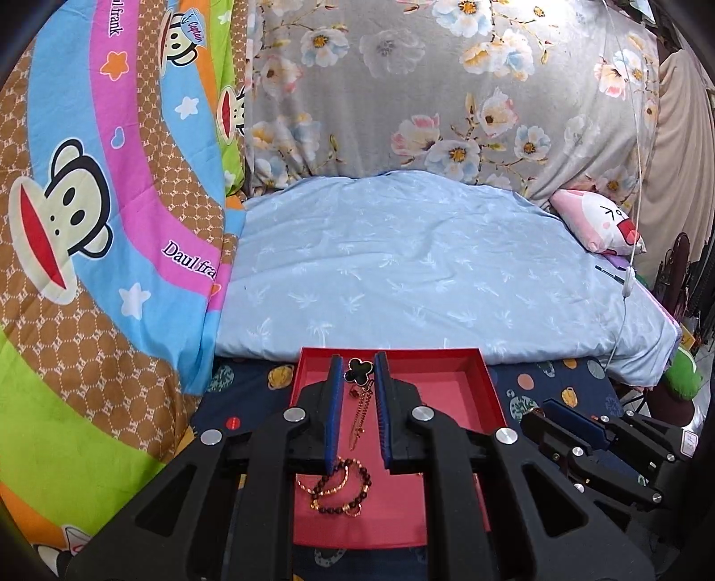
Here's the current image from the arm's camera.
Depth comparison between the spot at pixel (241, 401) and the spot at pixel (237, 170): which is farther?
The spot at pixel (237, 170)
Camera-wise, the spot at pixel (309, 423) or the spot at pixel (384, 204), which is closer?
The spot at pixel (309, 423)
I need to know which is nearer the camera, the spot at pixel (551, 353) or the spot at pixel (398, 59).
The spot at pixel (551, 353)
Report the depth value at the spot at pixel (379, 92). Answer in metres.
About 0.766 metres
